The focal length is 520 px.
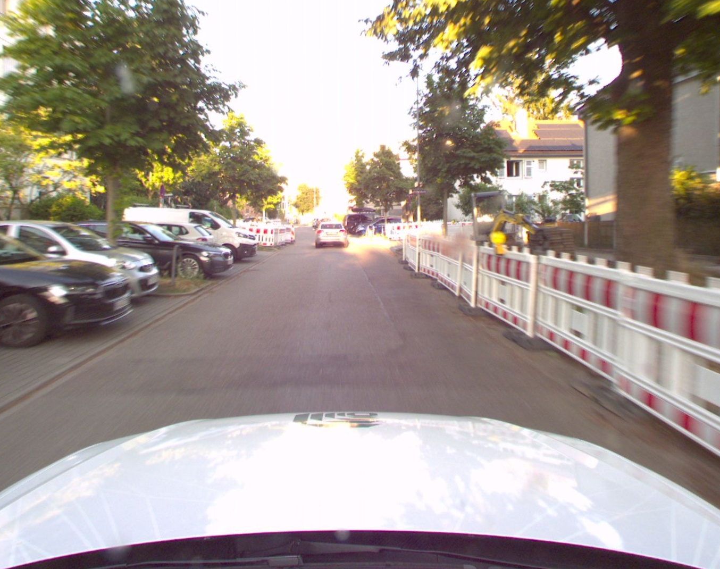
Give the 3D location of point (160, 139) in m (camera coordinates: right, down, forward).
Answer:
(-4.58, -3.25, 11.21)

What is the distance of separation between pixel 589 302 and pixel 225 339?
4249 millimetres

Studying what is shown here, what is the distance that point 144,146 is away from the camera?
1076 cm

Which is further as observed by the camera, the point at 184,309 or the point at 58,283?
the point at 184,309

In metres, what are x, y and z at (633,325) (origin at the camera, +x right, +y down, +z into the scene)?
(2.14, 0.30, 4.30)

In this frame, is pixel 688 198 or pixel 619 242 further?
pixel 688 198

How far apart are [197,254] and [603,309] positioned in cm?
1019

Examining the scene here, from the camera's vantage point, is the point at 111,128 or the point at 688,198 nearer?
the point at 111,128

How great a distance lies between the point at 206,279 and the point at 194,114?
3.89 meters

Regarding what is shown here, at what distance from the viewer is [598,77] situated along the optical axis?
9190 mm

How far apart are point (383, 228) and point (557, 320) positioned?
101 feet

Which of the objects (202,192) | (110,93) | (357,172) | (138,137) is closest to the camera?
(110,93)

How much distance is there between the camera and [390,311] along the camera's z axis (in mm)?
8536

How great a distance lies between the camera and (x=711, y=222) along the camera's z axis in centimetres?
1378

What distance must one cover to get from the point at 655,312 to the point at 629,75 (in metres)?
5.56

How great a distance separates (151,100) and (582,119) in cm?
904

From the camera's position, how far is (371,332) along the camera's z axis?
6.98 metres

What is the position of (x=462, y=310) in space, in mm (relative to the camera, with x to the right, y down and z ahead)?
(1656, 394, 8750)

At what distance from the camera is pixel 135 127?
397 inches

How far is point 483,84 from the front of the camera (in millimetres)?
8141

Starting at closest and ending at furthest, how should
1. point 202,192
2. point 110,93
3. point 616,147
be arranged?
point 616,147, point 110,93, point 202,192

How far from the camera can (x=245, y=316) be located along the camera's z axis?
8233 millimetres

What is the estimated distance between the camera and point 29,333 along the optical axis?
20.1 feet
